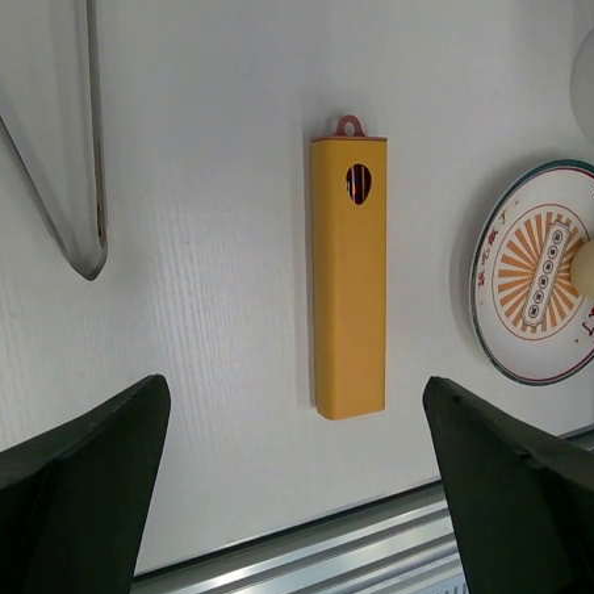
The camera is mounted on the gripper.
For alignment with the patterned plate @ [539, 331], what lateral step should the arm take (centimetres)?
right: 21.8 cm
What's the along-axis gap between the gripper tips and the patterned plate @ [539, 331] (centimetres)?
22.1 cm
